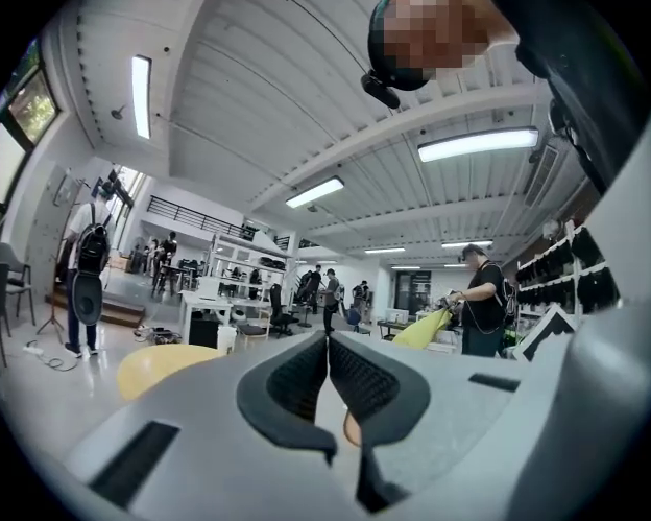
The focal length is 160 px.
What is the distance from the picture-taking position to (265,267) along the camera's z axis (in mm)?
3324

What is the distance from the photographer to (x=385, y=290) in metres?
5.289

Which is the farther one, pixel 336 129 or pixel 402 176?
pixel 402 176

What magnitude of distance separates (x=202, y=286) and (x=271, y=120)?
2241mm

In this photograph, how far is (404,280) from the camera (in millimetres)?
5623

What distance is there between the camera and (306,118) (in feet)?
4.443

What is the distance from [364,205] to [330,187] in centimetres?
127.3

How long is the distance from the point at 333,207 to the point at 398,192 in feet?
4.535

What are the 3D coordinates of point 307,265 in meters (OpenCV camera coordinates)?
(-0.715, 0.205, 6.094)

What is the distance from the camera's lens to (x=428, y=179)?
6.379ft

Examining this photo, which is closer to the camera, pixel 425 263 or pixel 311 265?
pixel 425 263

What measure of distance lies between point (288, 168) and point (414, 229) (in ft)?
10.630

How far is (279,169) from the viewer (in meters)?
2.262

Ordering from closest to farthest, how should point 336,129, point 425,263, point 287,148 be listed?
point 336,129, point 287,148, point 425,263

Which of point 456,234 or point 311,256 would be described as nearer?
point 456,234

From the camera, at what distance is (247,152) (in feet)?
6.244

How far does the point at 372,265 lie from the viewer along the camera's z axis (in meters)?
5.301

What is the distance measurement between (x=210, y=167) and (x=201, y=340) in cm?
282.2

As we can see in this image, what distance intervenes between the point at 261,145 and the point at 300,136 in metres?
0.607

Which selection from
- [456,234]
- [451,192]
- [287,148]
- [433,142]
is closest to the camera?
[433,142]

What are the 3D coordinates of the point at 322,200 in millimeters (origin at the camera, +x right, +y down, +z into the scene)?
(-55, -1226, 3097)

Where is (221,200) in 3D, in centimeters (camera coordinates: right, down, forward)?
(-230.4, -130.6, 298.2)

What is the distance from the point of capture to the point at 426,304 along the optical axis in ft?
16.506
